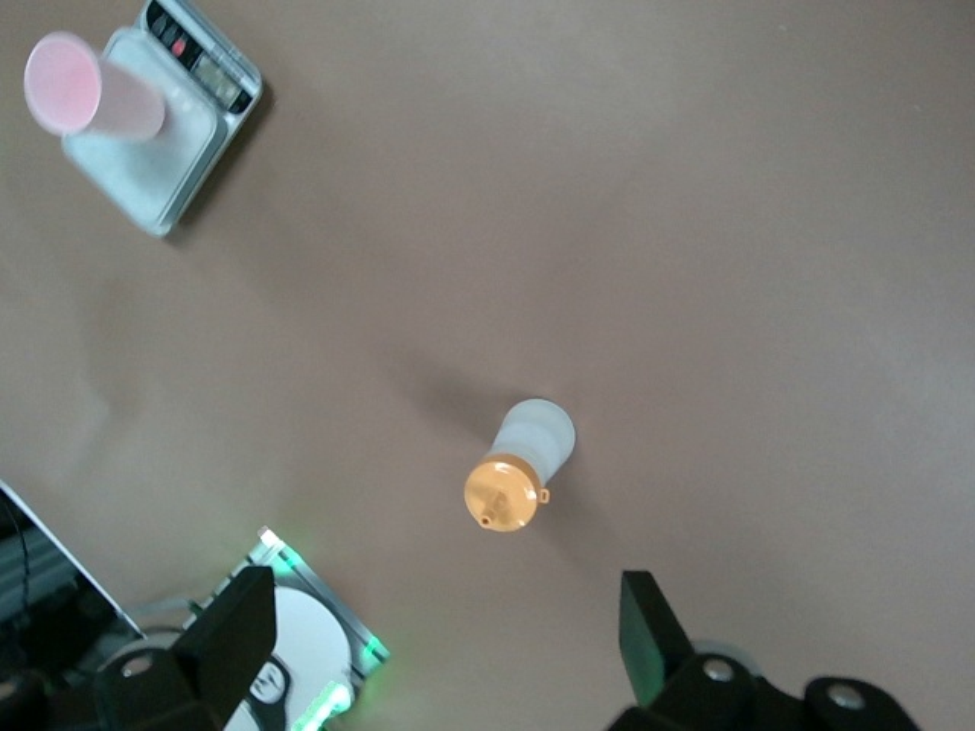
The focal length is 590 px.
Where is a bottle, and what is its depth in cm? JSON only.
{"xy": [506, 491], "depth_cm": 41.8}
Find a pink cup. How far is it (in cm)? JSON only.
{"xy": [76, 92], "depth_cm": 48.8}
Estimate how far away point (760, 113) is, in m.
0.470
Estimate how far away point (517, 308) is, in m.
0.551
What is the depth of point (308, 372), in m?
0.621
